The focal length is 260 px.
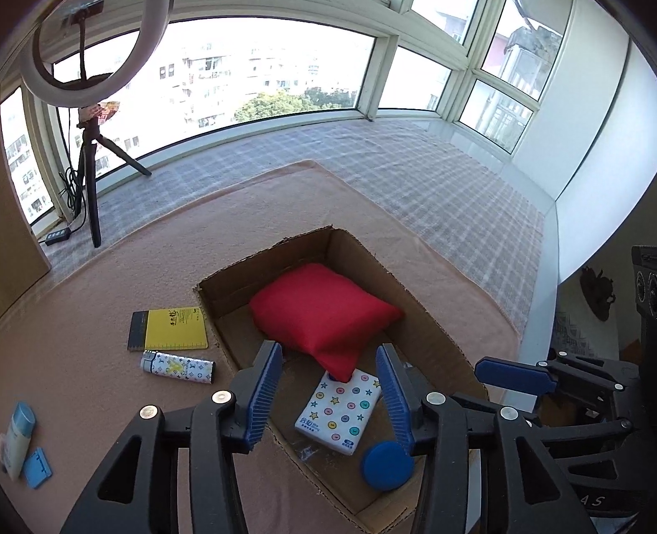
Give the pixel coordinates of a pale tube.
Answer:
(18,438)

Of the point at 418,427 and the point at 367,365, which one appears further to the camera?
the point at 367,365

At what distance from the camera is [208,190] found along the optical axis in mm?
420

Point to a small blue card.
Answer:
(36, 468)

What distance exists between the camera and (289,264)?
0.295m

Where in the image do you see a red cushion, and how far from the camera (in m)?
(323, 317), 0.238 m

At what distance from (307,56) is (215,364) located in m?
0.787

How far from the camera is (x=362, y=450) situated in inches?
8.40

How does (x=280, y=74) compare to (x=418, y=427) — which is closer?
(x=418, y=427)

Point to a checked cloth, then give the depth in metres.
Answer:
[411,171], 0.605 metres

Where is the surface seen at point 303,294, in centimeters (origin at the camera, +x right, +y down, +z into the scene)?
(-2.6, 2.8, 25.9)

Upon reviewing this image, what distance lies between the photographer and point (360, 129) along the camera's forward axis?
0.730m

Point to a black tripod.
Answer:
[91,162]

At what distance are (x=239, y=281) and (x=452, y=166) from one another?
73.4 centimetres

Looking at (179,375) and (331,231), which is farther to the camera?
(331,231)

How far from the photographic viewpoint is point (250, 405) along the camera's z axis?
7.2cm

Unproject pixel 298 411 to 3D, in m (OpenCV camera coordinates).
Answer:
(-0.030, 0.146, 0.230)

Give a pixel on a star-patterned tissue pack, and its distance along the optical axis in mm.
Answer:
[340, 409], 210 mm

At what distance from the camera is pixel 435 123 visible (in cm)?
105.2

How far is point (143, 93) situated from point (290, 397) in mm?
645

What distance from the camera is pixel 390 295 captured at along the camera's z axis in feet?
0.922

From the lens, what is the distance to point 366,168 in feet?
1.845

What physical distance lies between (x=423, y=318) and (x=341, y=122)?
72.1 cm
